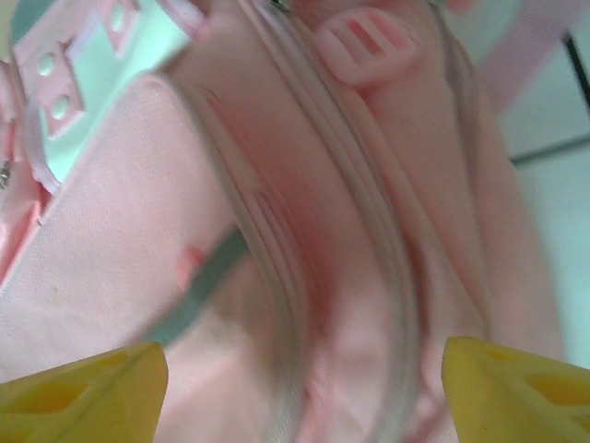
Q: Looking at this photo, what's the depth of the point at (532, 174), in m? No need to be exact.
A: ~0.17m
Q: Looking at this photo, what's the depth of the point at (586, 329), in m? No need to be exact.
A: ~0.15m
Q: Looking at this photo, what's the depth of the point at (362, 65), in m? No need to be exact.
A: ~0.14m
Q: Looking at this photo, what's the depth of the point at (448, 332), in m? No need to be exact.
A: ~0.12m
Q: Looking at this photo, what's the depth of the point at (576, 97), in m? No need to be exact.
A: ~0.16m
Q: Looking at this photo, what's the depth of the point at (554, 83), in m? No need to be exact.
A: ~0.17m
